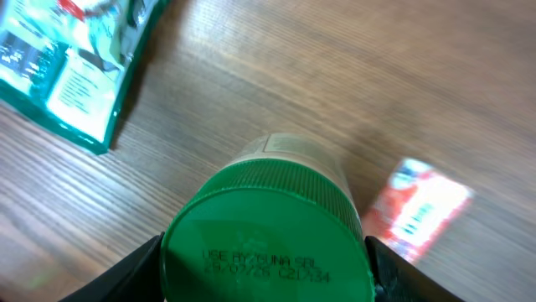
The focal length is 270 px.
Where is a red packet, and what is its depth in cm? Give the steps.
Pixel: (423, 198)
Edges: (383, 189), (444, 228)
Span in the image = √((444 - 383)² + (228 - 189)²) = 72 px
Real span ≈ 5.9 cm
Depth = focal length · real span / span in the image = 270 · 5.9 / 72 = 22.1 cm
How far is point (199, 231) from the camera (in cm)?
7.9
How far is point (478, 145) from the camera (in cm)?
20.9
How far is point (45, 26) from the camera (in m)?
0.221
